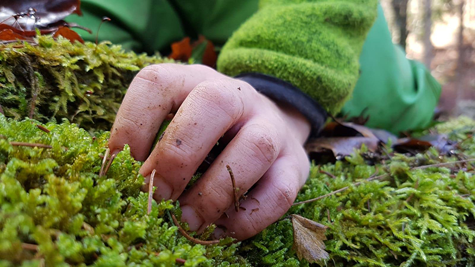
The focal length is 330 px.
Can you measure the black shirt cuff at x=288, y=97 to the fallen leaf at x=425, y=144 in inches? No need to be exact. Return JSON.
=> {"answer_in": 3}
